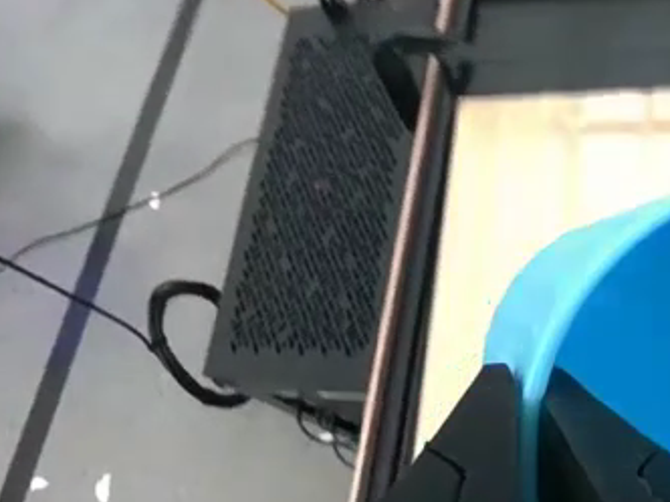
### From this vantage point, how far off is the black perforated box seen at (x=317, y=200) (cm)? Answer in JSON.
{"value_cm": 86.1}

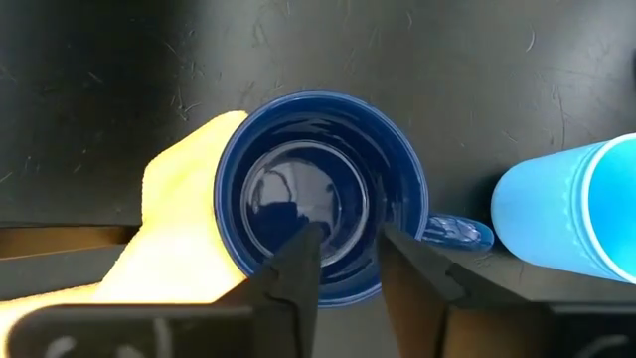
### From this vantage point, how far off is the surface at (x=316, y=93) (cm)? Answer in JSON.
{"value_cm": 16.1}

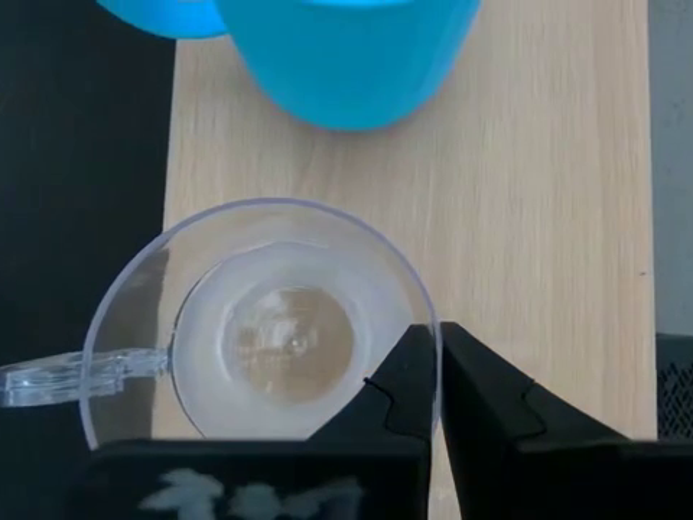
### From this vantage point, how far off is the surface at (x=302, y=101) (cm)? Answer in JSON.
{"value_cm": 15.5}

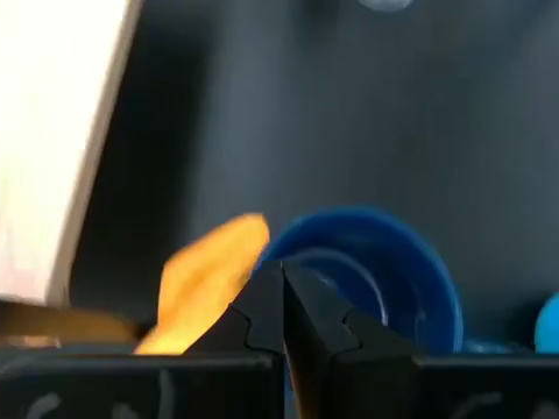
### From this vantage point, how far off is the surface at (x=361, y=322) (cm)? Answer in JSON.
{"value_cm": 6.9}

